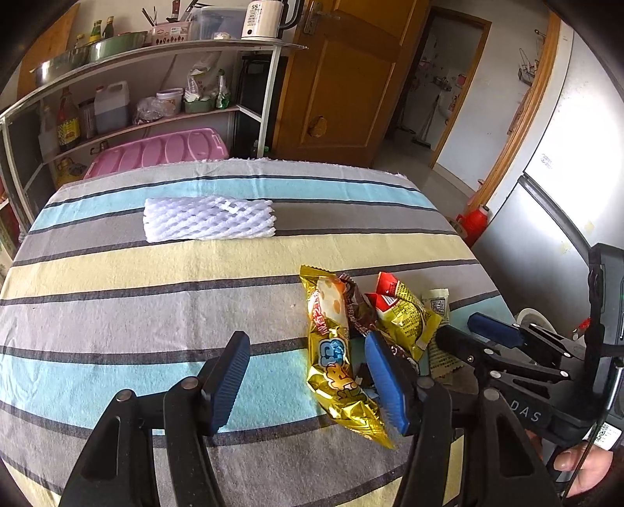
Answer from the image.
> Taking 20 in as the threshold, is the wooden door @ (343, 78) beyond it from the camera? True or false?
true
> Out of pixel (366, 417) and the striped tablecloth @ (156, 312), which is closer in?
pixel (366, 417)
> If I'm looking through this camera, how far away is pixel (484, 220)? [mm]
904 mm
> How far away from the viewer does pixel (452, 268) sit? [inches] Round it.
9 in
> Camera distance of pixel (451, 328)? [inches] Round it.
6 in
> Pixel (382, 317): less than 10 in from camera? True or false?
true
